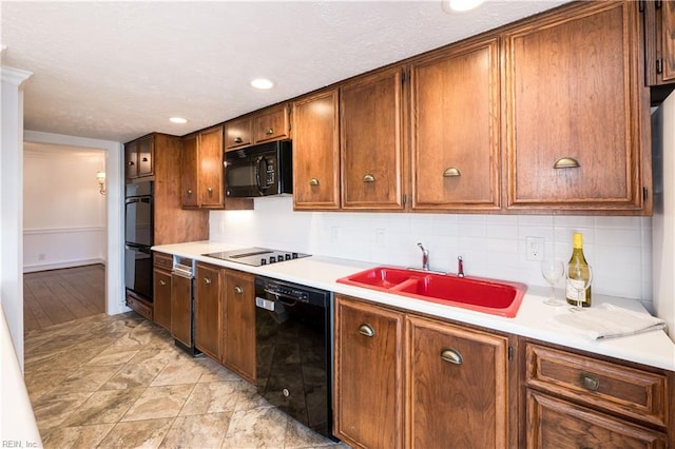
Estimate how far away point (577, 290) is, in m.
1.328
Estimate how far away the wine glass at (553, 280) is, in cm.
137.5
